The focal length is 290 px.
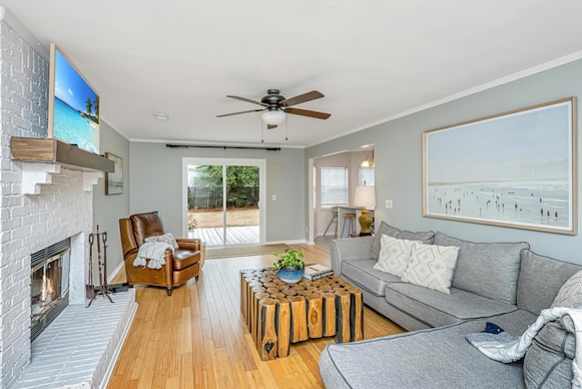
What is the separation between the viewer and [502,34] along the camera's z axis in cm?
197

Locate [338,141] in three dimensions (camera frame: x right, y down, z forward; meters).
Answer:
(0.89, -1.00, 5.56)

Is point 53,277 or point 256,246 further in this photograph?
point 256,246

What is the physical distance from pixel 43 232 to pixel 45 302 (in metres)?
0.66

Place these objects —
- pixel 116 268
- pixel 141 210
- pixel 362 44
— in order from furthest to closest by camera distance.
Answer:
pixel 141 210
pixel 116 268
pixel 362 44

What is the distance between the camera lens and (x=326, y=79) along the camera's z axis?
8.90ft

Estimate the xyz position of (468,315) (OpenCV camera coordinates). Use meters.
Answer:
(1.30, 0.89, 2.13)

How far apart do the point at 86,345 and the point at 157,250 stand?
65.0 inches

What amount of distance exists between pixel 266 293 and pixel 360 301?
0.81 m

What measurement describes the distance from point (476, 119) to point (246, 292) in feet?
9.44

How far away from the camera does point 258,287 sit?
265 centimetres

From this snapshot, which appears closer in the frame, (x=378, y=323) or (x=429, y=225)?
(x=378, y=323)

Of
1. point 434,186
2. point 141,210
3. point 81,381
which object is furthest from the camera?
point 141,210

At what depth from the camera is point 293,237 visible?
7.11m

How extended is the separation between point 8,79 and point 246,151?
498 cm

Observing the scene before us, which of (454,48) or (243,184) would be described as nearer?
(454,48)

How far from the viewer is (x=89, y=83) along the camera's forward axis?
2.62m

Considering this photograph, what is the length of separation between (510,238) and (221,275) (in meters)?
3.72

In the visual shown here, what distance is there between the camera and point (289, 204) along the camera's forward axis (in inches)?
278

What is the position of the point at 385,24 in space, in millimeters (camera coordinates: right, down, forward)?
(575, -1039, 1813)

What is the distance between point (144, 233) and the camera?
412 cm

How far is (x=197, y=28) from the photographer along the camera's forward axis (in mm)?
1820

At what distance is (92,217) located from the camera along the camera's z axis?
3166mm
